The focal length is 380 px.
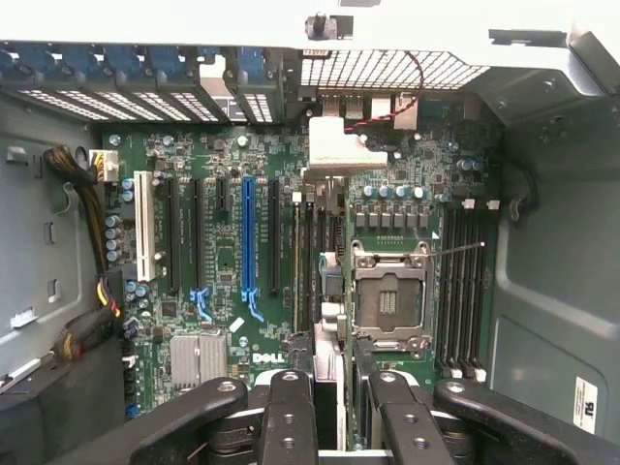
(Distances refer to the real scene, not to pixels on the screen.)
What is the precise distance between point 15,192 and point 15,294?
5.9 cm

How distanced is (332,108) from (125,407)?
0.938 ft

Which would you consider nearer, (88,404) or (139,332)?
(88,404)

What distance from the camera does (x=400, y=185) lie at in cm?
31.1

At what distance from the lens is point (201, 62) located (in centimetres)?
19.2

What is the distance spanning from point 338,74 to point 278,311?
0.188 meters

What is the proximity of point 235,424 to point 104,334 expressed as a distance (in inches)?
9.05

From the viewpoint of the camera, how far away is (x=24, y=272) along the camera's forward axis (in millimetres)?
224

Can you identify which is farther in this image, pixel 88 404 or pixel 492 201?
pixel 492 201

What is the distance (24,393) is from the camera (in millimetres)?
203

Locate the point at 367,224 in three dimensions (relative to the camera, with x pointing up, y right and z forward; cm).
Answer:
(1.1, 4.8, 31.2)

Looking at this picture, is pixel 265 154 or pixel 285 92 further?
pixel 265 154

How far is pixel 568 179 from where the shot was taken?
0.795ft

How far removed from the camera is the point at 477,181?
0.313 meters

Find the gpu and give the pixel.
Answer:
(329,281)

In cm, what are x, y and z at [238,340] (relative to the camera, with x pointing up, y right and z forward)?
(-8.6, -5.9, 31.9)

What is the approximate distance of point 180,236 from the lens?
0.307 meters

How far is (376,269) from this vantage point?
313 millimetres

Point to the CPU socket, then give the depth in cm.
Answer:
(388, 300), 31.9 cm

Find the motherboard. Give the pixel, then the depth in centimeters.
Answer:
(222, 281), 31.2 centimeters
